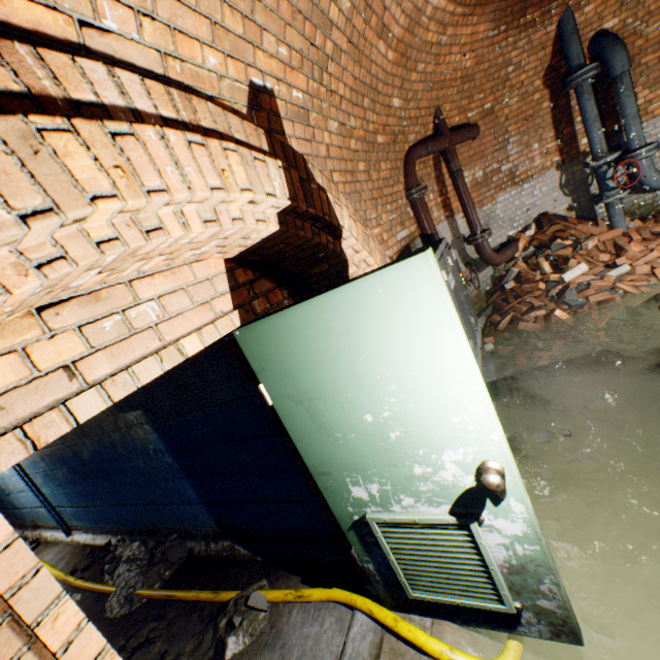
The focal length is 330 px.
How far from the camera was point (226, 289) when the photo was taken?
1.73 metres

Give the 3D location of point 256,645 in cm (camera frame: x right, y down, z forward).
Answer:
(-53, 227, 237)

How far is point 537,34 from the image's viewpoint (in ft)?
16.0

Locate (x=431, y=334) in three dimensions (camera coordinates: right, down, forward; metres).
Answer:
(0.40, 0.02, 1.31)

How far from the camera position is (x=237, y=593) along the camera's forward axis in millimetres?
2744

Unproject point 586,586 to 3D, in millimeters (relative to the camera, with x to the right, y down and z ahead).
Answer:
(1614, 1614, 2078)

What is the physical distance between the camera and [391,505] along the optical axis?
1.78 m

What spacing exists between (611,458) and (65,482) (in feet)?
20.4

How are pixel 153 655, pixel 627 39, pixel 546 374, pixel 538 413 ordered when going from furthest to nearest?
pixel 627 39 > pixel 546 374 > pixel 538 413 > pixel 153 655

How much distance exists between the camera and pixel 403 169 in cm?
440

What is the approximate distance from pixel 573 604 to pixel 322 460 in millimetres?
1802

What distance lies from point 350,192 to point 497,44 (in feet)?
13.1

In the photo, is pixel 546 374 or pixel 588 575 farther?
pixel 546 374

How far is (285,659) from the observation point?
2197 millimetres

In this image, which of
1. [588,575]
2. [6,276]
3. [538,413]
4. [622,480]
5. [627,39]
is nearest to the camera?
[6,276]

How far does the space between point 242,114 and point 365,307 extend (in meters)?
1.19

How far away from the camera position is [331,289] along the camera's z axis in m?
1.41

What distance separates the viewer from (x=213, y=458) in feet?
9.41

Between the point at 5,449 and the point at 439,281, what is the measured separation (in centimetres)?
140

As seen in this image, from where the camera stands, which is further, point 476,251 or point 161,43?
point 476,251

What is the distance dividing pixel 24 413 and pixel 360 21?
3.35 m

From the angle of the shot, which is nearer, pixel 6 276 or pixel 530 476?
pixel 6 276

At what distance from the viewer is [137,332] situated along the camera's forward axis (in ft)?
4.18
